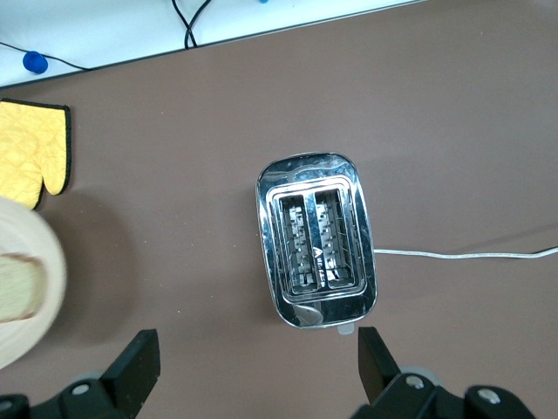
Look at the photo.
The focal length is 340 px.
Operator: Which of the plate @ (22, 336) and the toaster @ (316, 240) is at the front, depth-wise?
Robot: toaster
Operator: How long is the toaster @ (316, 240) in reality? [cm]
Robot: 24.6
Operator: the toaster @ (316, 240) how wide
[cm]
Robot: 15.5
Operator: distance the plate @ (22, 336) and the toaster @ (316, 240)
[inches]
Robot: 23.1
